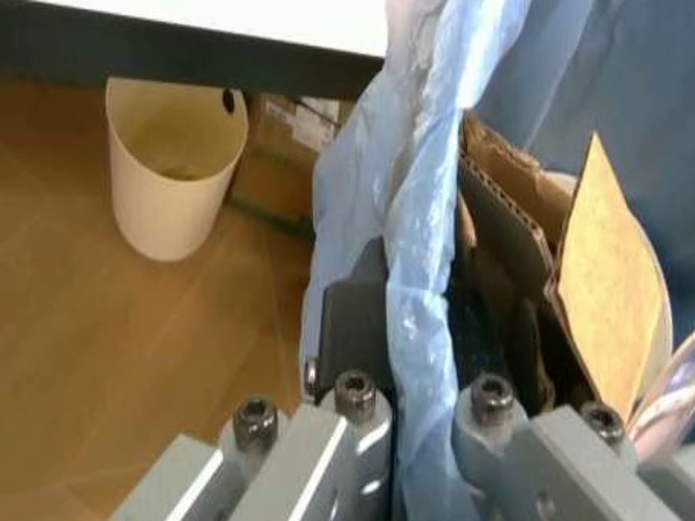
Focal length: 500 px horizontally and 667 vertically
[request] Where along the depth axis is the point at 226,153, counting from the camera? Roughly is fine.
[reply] 93 centimetres, roughly.
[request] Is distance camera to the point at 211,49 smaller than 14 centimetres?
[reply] Nope
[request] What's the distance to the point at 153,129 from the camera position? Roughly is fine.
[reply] It's roughly 96 centimetres from the lens.
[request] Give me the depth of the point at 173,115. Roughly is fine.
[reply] Roughly 95 centimetres.
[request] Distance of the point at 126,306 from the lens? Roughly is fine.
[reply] I'd say 91 centimetres.
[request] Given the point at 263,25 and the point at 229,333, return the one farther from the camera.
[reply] The point at 229,333 is further.
